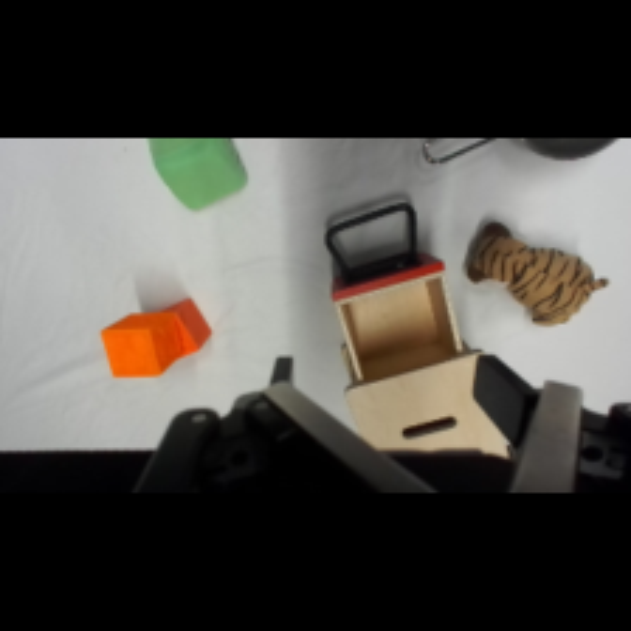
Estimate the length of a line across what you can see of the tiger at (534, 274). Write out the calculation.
Actual span ≈ 13.4 cm
Edge pixels: (477, 237), (581, 305)
Apparent span = √((581 − 477)² + (305 − 237)²) = 124 px
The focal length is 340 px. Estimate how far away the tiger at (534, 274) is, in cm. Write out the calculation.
Depth = focal length × actual span / apparent span = 340 × 13.4 / 124 = 36.7 cm
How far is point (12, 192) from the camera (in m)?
0.412
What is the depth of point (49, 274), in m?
0.450
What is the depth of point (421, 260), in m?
0.376
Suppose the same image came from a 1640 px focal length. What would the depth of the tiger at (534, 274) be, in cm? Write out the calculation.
Depth = focal length × actual span / apparent span = 1640 × 13.4 / 124 = 177.2 cm
